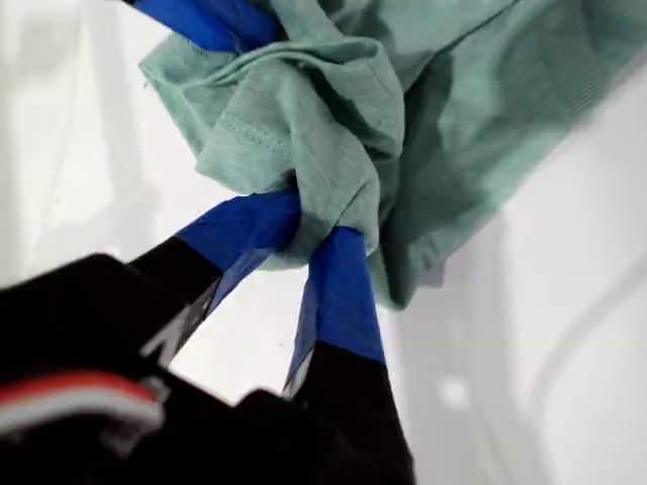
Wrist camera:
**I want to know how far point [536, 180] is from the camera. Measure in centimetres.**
22.1 cm

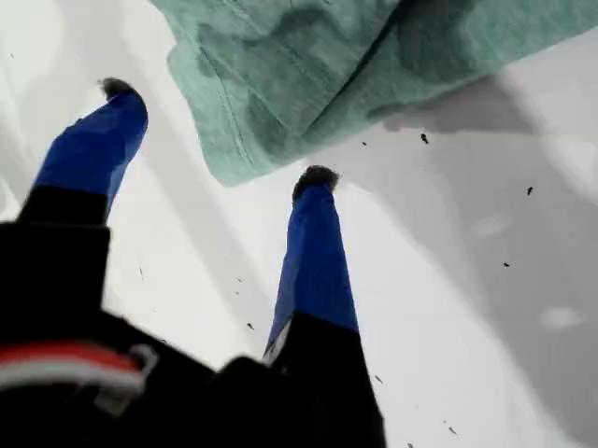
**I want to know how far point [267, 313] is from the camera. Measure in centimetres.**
26.9 cm

